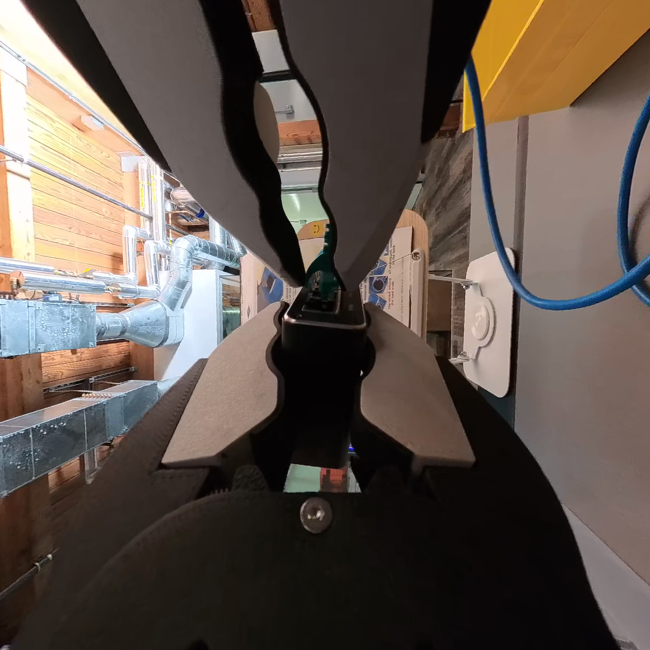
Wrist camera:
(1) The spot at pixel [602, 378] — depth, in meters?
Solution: The depth is 0.25 m.
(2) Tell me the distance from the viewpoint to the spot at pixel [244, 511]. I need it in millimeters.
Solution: Its depth is about 50 mm.
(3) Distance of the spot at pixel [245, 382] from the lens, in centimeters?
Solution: Roughly 8 cm from the viewpoint.
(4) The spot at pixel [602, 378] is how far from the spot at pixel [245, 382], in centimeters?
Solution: Roughly 32 cm in a straight line.
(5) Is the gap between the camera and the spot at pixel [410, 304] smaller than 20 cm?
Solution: nope
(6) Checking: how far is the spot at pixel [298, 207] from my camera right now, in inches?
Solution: Looks like 183 in.
